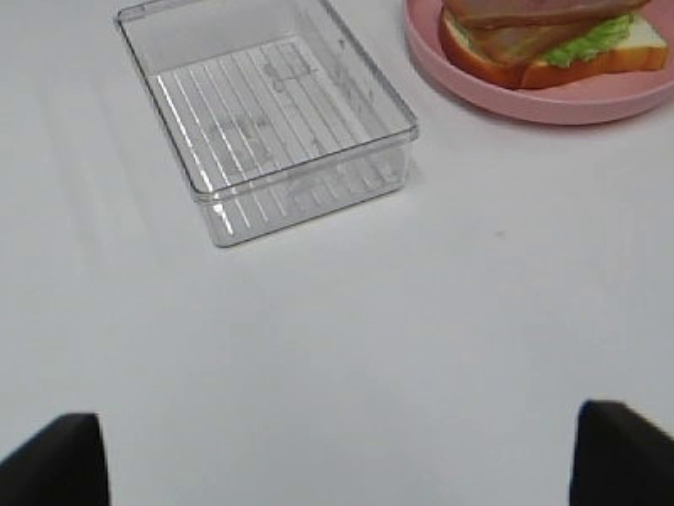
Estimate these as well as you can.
<question>What distance separates point (34, 245) from the camera, in inches? Reply in plain English.</question>
<answer>Point (34, 245) has a depth from the camera of 18.9 in.</answer>
<question>From the camera's point of view, is point (331, 496) or point (196, 86) farther away? Reply in plain English.</question>
<answer>Between point (196, 86) and point (331, 496), the one lying at greater depth is point (196, 86).</answer>
<question>Is point (272, 366) farther from the camera than point (103, 154), or is it the other way around? Reply in plain English.</question>
<answer>From the camera's viewpoint, the farther of point (272, 366) and point (103, 154) is point (103, 154).</answer>
<question>How far away does point (29, 493) sit from the point where this was shot, in inches? Reply in plain English.</question>
<answer>The depth at point (29, 493) is 3.7 in.</answer>
<question>depth from camera for point (189, 311)
In inches, please. Reply in plain English.</question>
<answer>The camera sees point (189, 311) at a depth of 17.6 in.</answer>
<question>Give the 3D distance separating point (272, 366) and point (189, 311). In inches, please. Reply in plain English.</question>
<answer>A string stretched from point (272, 366) to point (189, 311) would measure 2.3 in.</answer>
